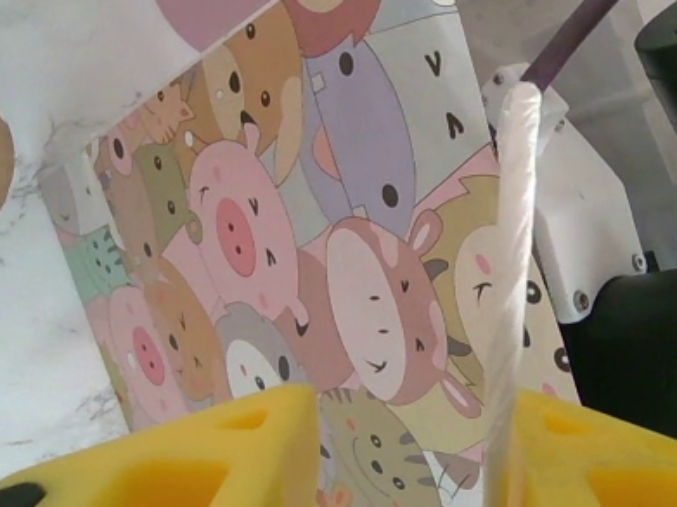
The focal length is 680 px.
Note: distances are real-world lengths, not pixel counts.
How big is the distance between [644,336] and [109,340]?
250mm

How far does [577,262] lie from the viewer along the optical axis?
195 mm

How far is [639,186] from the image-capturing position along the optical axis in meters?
0.242

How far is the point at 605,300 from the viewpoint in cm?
19.3

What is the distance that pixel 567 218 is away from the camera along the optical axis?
0.196 meters

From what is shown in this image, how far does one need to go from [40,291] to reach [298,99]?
0.208 meters

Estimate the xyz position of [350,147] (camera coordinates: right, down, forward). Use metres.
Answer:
(0.004, -0.028, 0.181)

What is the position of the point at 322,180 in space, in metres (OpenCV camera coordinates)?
(-0.004, -0.021, 0.193)

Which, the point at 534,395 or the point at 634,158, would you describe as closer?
the point at 534,395

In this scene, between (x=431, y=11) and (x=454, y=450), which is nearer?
(x=431, y=11)

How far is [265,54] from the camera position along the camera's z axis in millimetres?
199

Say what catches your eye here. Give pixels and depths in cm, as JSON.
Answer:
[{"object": "bag", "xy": [319, 248], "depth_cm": 20.2}]

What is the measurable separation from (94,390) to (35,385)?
2.8 cm

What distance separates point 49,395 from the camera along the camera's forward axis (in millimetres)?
335

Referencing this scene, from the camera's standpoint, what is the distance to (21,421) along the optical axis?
1.068ft

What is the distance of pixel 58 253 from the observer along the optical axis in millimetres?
350

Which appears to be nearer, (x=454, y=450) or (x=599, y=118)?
(x=454, y=450)

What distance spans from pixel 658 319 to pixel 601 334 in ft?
0.056
